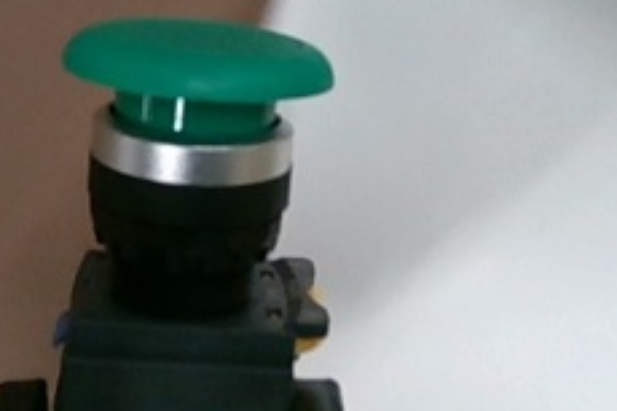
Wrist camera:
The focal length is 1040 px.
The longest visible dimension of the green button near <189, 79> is 33 millimeters.
